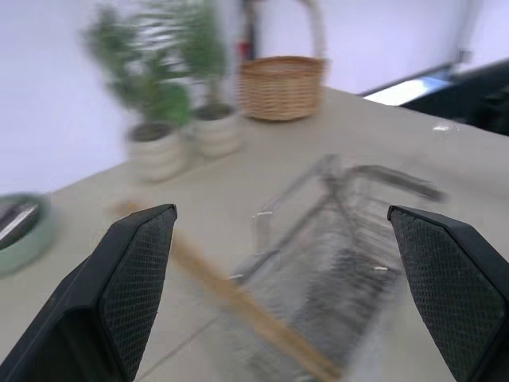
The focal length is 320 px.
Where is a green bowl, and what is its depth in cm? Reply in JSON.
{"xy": [20, 254], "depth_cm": 39.1}
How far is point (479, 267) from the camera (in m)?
0.064
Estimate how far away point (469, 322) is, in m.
0.065
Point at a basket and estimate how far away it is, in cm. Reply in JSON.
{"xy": [283, 99], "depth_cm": 67.8}
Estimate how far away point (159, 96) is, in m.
0.508
